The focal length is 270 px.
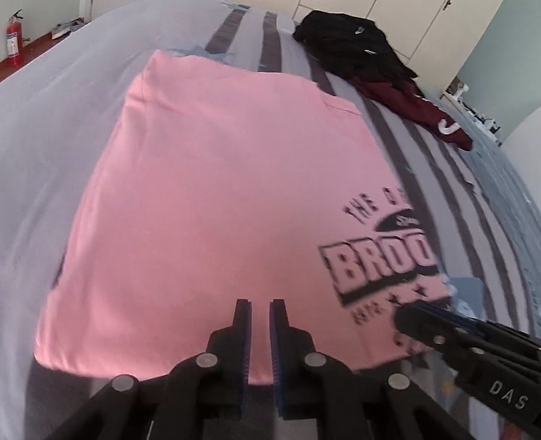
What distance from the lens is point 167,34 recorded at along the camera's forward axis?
0.382 m

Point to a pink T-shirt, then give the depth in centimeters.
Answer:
(213, 192), 17.9 centimeters

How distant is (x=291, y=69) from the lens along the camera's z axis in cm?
42.4

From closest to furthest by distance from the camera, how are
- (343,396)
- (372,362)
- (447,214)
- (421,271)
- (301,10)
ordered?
(343,396) → (372,362) → (421,271) → (447,214) → (301,10)

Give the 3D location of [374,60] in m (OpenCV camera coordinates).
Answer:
(0.223, -0.342, 0.481)

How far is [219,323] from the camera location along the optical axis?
0.435ft

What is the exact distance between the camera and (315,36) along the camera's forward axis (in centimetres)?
50.4

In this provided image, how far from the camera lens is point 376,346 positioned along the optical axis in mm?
157

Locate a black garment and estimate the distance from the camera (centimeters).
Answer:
[346,42], 47.1 centimeters

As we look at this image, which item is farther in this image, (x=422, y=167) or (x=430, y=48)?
(x=430, y=48)

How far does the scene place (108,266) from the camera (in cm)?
12.3

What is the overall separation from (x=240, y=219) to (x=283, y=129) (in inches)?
5.02

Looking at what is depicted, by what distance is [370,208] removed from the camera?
9.31 inches

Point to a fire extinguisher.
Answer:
[13, 42]

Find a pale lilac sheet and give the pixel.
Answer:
(23, 166)

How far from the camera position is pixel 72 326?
9.9 centimetres

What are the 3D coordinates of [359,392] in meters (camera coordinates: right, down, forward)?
(0.026, 0.049, 0.064)

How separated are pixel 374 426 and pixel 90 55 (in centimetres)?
46.6

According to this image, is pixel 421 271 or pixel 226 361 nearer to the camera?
pixel 226 361

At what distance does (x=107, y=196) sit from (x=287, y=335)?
0.131 m

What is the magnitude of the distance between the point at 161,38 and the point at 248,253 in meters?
0.421
